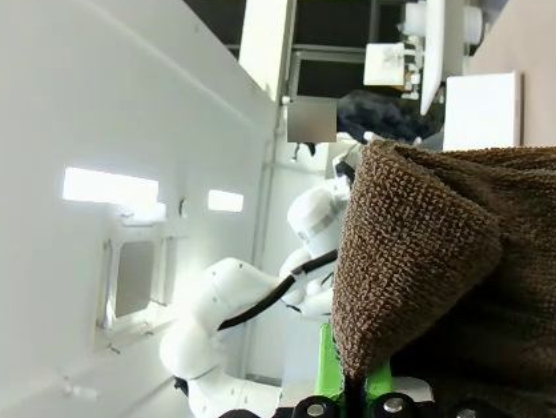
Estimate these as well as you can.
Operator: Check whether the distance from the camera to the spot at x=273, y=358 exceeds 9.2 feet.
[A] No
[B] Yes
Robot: B
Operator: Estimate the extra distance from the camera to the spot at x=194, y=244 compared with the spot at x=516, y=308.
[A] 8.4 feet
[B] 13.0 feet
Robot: B
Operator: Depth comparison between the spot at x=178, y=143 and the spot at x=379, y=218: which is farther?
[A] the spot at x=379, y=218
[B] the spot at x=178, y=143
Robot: B
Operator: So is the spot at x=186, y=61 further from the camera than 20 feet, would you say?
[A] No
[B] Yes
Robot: A
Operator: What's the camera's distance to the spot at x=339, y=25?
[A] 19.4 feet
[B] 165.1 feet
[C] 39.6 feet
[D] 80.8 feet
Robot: A
